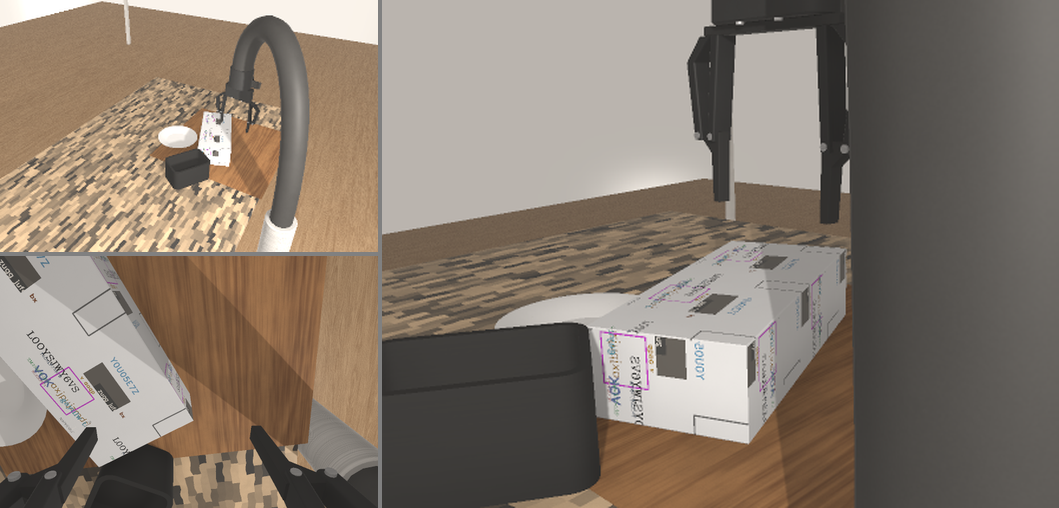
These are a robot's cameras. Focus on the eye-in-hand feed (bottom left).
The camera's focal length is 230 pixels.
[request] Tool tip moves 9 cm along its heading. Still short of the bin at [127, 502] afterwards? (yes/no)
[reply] Yes
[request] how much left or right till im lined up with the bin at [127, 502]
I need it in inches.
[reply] Left 2.8 in
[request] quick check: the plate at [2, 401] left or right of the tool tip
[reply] Left
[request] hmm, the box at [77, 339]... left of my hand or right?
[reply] Left
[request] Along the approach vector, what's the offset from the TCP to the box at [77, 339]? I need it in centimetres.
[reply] 7.4 cm
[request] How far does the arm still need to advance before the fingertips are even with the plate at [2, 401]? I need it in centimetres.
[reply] 13.7 cm
